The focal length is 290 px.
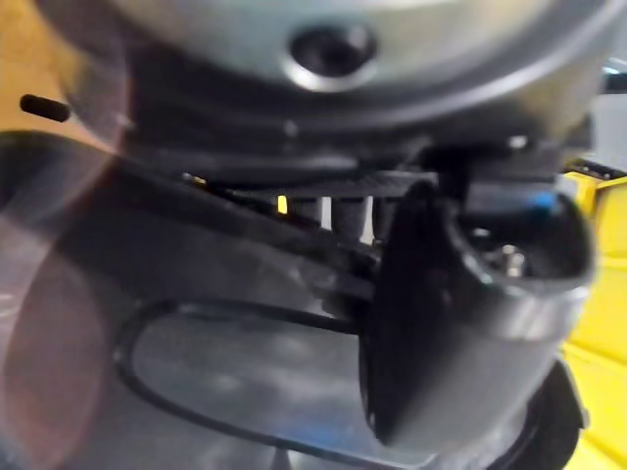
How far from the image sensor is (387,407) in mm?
74

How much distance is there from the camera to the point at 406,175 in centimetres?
6.0

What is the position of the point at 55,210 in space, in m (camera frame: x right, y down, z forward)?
(-0.066, -0.010, 0.071)

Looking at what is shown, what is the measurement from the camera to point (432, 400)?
6.4 cm

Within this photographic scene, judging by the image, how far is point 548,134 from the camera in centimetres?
5.1

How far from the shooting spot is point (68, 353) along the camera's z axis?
94 millimetres

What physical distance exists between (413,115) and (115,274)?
96 millimetres

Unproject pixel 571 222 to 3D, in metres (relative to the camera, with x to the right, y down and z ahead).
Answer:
(0.043, -0.005, 0.052)

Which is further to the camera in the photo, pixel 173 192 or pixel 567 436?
pixel 567 436

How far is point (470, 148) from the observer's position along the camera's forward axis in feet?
0.170

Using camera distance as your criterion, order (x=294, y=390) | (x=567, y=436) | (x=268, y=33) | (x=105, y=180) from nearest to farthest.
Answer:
1. (x=268, y=33)
2. (x=105, y=180)
3. (x=294, y=390)
4. (x=567, y=436)

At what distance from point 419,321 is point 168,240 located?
73 mm

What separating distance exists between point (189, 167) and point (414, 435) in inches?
3.22

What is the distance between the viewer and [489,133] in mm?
50

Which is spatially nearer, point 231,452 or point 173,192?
point 173,192

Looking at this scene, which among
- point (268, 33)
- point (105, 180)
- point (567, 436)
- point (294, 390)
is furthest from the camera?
point (567, 436)

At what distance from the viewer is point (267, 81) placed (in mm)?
46

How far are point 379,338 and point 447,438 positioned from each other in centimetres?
2.7

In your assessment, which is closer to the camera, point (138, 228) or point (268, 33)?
point (268, 33)

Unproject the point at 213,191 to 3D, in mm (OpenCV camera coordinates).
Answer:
(-33, -17, 86)

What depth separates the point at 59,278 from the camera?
8.9 centimetres

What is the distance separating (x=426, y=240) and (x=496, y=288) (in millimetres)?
15

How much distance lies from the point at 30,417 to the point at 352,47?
133 millimetres
